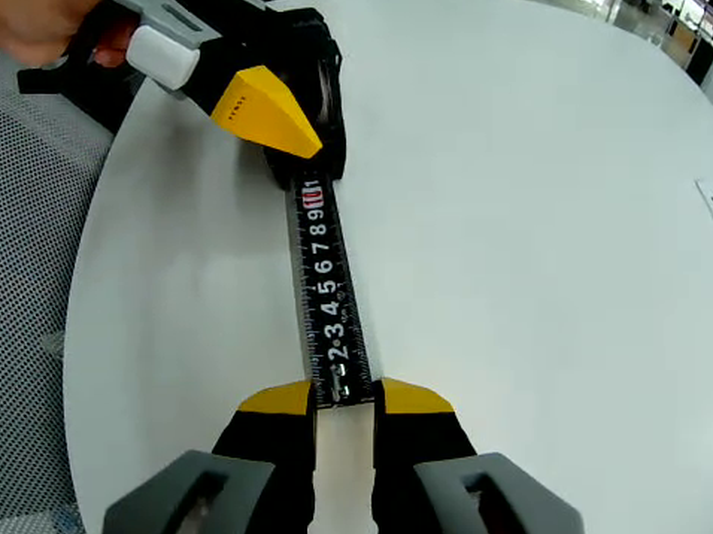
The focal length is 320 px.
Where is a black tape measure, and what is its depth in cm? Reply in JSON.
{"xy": [340, 378], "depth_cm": 10.6}
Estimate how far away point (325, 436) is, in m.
0.11
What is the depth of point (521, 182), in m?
0.17
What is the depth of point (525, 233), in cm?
15.6
